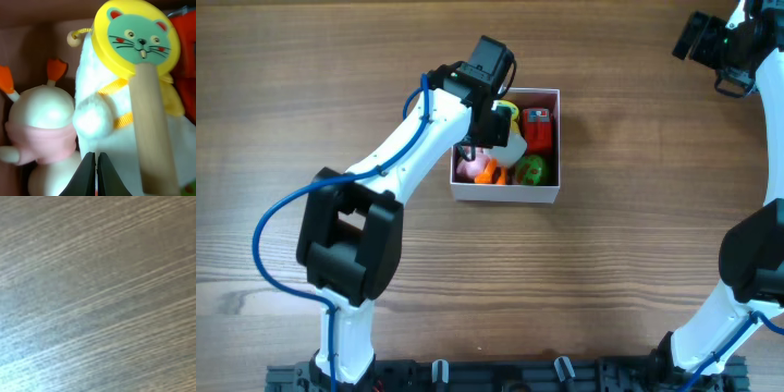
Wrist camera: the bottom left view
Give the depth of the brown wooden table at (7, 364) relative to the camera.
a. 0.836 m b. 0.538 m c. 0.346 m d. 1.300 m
c
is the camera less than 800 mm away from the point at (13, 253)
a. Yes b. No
a
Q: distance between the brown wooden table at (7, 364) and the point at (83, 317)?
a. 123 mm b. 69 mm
b
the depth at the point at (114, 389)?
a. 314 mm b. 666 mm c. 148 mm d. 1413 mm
a
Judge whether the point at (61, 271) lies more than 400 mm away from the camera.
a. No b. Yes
a
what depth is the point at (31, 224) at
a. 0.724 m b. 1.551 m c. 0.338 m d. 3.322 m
c
